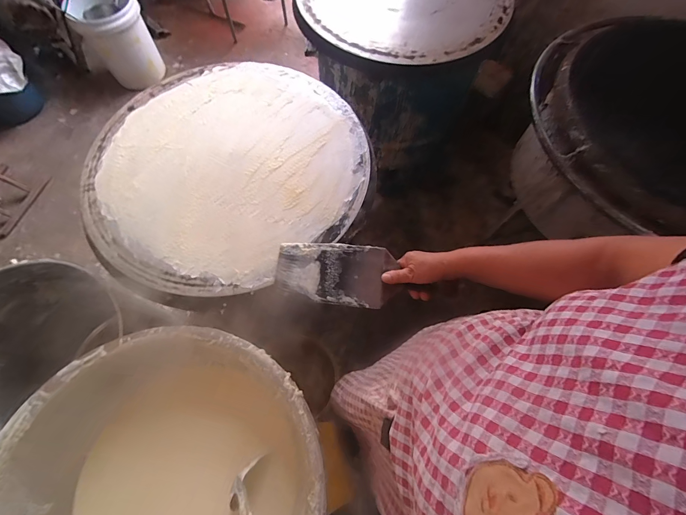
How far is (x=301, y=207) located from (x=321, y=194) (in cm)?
5.2

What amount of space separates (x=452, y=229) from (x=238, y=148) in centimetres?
123.8

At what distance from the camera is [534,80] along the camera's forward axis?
80.7 cm

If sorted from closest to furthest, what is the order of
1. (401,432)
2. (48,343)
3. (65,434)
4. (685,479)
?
(685,479) < (401,432) < (65,434) < (48,343)

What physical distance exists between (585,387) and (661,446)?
49mm

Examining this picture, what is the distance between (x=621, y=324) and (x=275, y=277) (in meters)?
0.511

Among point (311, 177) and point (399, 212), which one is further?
point (399, 212)

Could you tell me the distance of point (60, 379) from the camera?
55.9 cm

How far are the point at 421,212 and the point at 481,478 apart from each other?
4.931 ft

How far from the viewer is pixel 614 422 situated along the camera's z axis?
166mm

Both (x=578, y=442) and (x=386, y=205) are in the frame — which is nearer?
(x=578, y=442)

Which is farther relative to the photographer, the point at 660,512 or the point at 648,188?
the point at 648,188

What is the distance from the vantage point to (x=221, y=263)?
61.6 centimetres

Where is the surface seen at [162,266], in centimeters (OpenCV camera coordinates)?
(-35.1, 1.8, 61.2)

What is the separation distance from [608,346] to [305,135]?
68.3cm

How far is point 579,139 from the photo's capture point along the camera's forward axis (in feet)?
2.352

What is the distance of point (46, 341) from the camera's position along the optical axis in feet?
3.445

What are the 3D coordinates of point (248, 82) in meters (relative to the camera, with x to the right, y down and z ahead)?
(-0.244, -0.449, 0.810)

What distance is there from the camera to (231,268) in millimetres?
613

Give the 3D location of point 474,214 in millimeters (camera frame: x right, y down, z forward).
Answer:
(623, -204, 1492)

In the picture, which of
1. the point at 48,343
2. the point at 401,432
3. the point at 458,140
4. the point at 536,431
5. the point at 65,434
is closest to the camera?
the point at 536,431

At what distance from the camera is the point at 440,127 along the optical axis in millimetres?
1476

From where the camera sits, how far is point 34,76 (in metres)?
1.746
